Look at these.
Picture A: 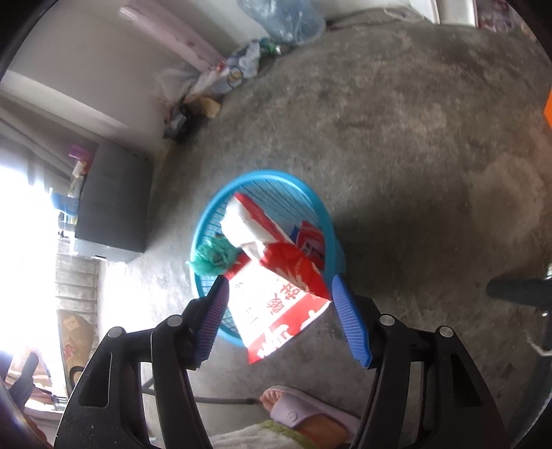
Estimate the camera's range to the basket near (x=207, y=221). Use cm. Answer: roughly 35.5 cm
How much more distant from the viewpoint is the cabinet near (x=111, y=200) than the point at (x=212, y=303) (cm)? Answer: roughly 69.7 cm
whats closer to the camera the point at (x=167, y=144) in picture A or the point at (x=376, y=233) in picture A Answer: the point at (x=376, y=233) in picture A
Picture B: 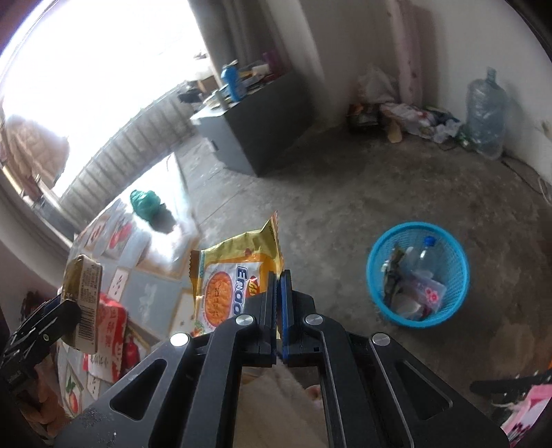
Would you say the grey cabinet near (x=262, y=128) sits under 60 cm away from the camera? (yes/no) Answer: no
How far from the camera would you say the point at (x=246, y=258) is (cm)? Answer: roughly 12.9 cm
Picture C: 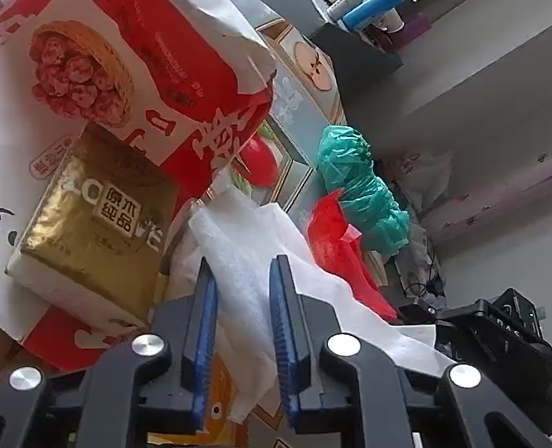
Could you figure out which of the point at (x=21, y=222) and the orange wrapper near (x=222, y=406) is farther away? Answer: the orange wrapper near (x=222, y=406)
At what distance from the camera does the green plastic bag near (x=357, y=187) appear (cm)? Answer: roughly 31.1 cm
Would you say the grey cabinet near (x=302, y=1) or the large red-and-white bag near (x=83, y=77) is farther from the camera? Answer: the grey cabinet
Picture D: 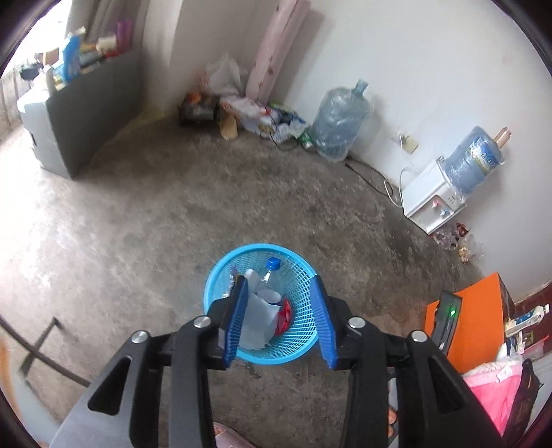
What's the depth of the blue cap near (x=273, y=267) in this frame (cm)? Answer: roughly 46.1 cm
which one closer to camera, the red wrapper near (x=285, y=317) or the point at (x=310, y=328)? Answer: the point at (x=310, y=328)
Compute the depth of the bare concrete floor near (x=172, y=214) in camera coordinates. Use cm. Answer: roughly 65.0 cm
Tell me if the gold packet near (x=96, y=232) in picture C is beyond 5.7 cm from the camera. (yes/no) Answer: yes
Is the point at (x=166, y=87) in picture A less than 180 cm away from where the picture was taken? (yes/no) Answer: yes
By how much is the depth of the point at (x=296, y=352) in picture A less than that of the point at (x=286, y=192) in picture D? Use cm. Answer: 45.1 cm
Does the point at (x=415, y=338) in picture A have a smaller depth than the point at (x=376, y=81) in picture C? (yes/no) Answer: yes
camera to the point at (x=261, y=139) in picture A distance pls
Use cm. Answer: roughly 63.2 cm
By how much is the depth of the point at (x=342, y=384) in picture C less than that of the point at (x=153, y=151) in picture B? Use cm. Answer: 181.1 cm
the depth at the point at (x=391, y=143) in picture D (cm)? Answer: roughly 111.0 cm
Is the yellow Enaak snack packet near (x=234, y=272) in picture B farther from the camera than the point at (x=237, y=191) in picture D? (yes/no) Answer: no
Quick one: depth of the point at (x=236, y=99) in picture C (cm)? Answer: roughly 16.9 cm
